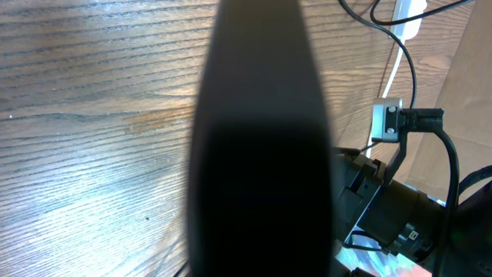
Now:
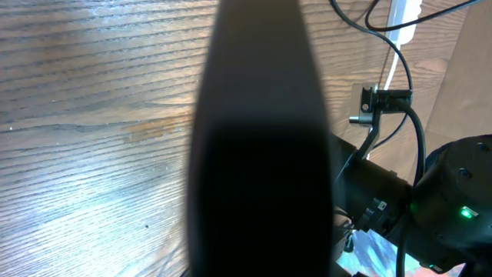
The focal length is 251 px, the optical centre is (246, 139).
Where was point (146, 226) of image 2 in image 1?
[146, 218]
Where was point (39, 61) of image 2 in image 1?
[39, 48]
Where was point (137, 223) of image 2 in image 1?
[137, 215]
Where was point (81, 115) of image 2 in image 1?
[82, 105]
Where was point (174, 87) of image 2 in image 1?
[177, 78]
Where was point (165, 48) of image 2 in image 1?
[168, 38]
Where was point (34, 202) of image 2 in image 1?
[35, 192]
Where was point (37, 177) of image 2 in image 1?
[37, 166]
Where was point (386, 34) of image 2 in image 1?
[391, 28]
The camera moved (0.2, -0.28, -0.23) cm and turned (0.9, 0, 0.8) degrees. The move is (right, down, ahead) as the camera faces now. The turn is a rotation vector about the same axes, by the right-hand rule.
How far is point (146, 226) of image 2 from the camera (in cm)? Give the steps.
Same point in image 1: (146, 218)
Lens distortion: small
With the camera's turn undone = (146, 218) rotated by (-0.9, 0, -0.8) degrees = (147, 224)
Parallax in y = 224 - 226 = -2 px, too small to triangulate
Depth ~ 24.9 cm
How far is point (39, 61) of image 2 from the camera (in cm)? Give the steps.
Same point in image 1: (39, 48)
Lens distortion: small
With the camera's turn undone = (39, 48) rotated by (-0.9, 0, -0.8) degrees = (39, 55)
Parallax in y = 55 - 61 = -6 px, too small to triangulate
Depth ~ 15.5 cm
